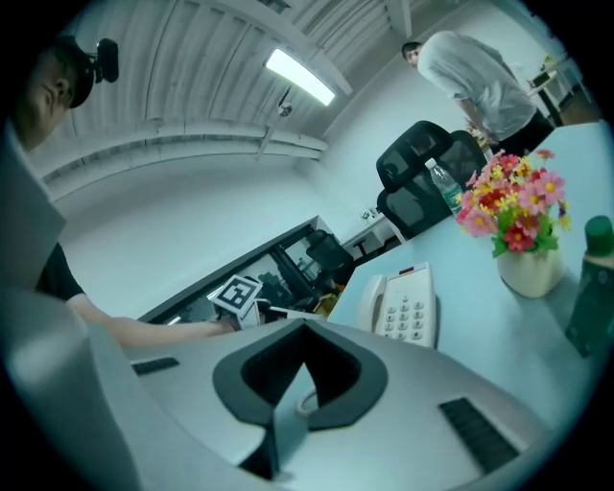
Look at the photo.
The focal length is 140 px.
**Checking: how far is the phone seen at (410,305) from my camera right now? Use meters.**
0.22

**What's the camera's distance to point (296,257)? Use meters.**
2.28

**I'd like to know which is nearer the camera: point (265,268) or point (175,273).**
point (175,273)

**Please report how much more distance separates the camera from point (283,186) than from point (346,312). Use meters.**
1.88

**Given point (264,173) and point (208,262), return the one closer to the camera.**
point (208,262)

